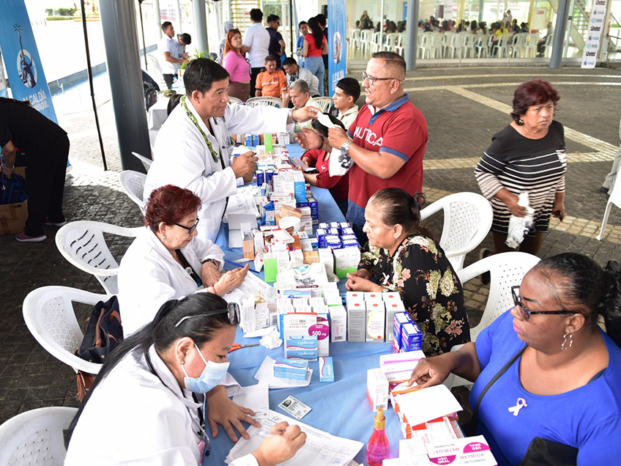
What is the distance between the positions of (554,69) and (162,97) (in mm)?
15361

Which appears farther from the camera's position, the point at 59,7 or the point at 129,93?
the point at 59,7

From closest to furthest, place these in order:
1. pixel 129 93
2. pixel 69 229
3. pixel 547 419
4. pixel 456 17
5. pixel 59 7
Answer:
pixel 547 419 < pixel 69 229 < pixel 129 93 < pixel 456 17 < pixel 59 7

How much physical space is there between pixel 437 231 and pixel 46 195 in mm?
4423

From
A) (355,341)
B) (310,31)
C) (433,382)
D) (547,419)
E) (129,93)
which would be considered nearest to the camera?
(547,419)

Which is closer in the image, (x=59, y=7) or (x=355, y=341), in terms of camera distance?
(x=355, y=341)

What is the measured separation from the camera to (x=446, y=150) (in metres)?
8.46

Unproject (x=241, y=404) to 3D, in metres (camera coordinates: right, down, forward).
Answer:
(-0.28, 0.70, 1.98)

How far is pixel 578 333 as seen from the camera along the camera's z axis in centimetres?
158

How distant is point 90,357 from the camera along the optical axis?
2.44 m

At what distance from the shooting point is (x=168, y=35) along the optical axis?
10.8 m

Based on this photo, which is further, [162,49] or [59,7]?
[59,7]

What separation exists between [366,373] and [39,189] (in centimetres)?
479

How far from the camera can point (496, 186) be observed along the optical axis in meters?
3.64

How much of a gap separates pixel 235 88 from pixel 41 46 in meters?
16.5

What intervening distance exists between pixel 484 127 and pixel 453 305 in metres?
8.35

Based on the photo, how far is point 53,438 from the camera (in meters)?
1.79

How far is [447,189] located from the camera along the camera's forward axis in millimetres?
6617

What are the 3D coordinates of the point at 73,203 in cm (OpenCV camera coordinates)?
(-311, -39, 639)

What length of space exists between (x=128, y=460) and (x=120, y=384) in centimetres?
24

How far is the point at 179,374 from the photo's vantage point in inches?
66.6

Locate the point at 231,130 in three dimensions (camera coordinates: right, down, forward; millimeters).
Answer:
(-762, -980, 4664)

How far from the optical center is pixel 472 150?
8430 mm
